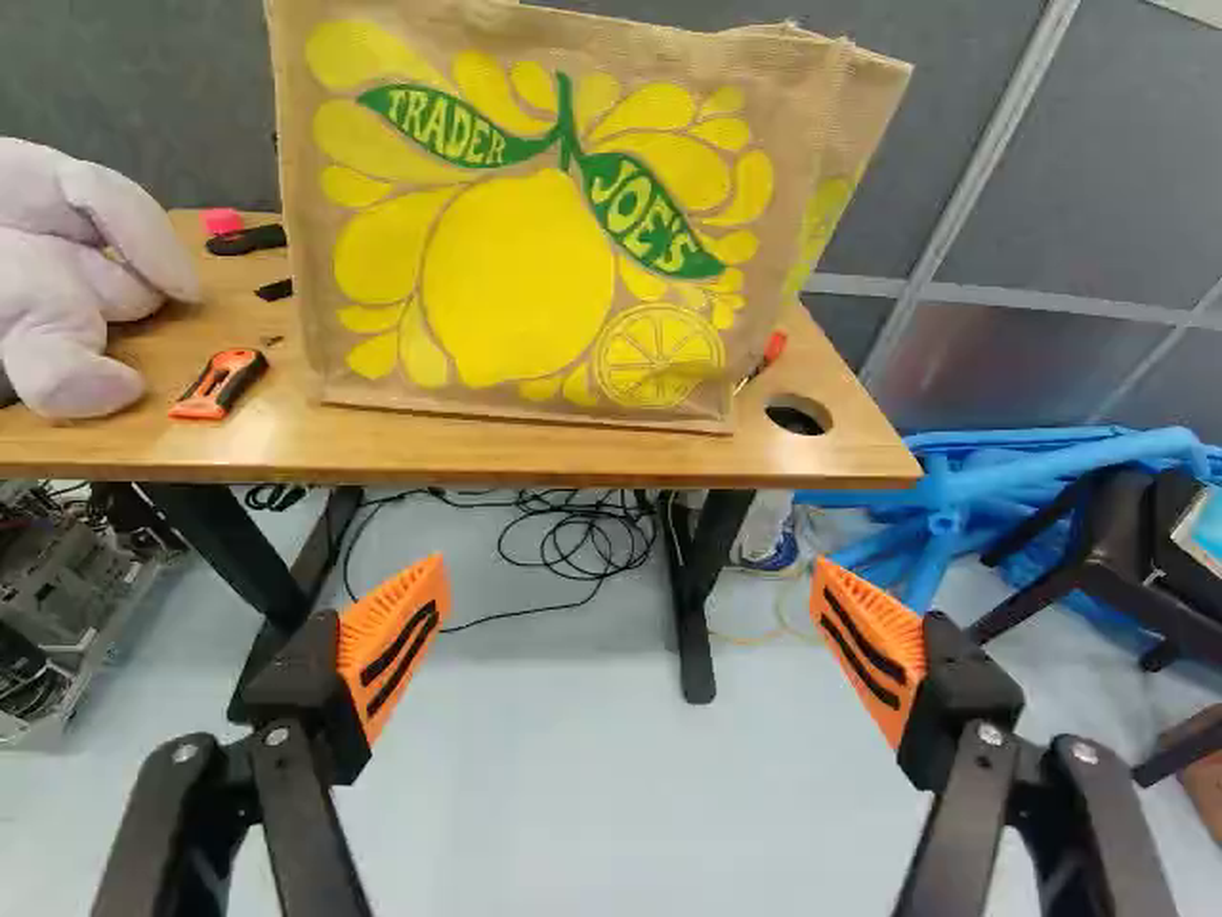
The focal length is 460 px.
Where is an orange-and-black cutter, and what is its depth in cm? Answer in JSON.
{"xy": [220, 383], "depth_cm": 43.3}
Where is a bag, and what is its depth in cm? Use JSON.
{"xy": [537, 232], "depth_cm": 39.6}
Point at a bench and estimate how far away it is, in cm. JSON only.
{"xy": [573, 453], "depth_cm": 44.6}
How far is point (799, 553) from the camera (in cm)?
126.1
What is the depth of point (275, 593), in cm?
90.1
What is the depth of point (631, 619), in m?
1.096
